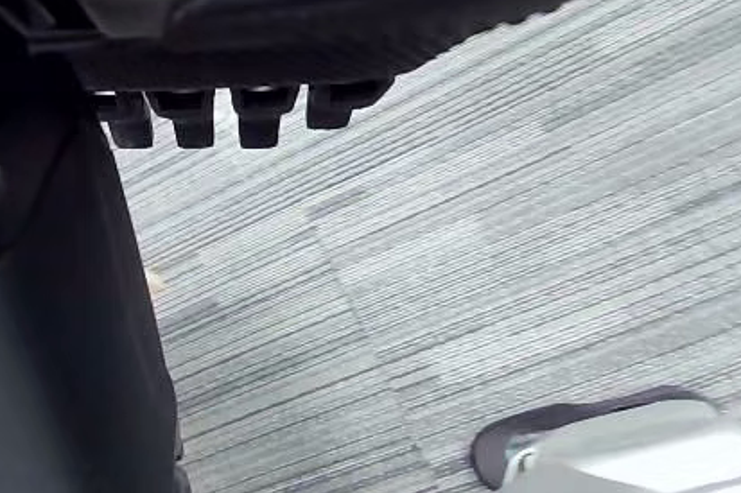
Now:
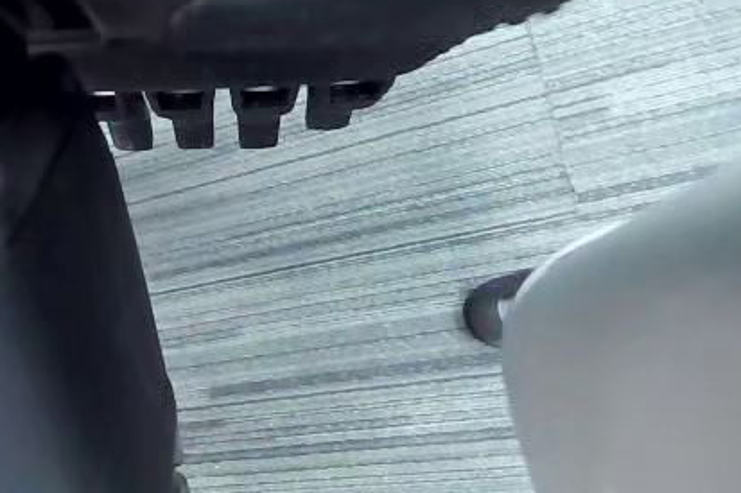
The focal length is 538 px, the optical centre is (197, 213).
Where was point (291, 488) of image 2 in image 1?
out of view
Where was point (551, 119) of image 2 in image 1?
[392, 388]
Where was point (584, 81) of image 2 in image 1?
[412, 347]
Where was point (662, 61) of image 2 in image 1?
[477, 323]
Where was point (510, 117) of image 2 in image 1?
[356, 388]
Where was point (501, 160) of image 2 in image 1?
[357, 434]
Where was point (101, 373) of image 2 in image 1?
on the gripper
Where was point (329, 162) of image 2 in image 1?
[201, 446]
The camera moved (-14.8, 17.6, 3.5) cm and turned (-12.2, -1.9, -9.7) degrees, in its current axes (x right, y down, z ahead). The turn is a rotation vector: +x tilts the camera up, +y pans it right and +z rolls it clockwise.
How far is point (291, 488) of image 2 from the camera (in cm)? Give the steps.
In image 1: out of view, so can't triangulate
Depth ≈ 56.1 cm
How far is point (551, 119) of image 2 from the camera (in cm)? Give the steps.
In image 1: (392, 388)
Lens distortion: small
Without the rotation = (392, 388) rotated by (12.2, 1.9, 9.7) degrees = (380, 300)
Disparity in y = 300 - 119 = 181 px
Pixels from centre = 300 - 213 = 87 px
Depth = (focal length * move down - pixels from centre * move ahead) / disparity = (538 * 17.6 - 87 * 3.5) / 181 = (9468.8 - 304.5) / 181 = 9164.3 / 181 = 50.6 cm
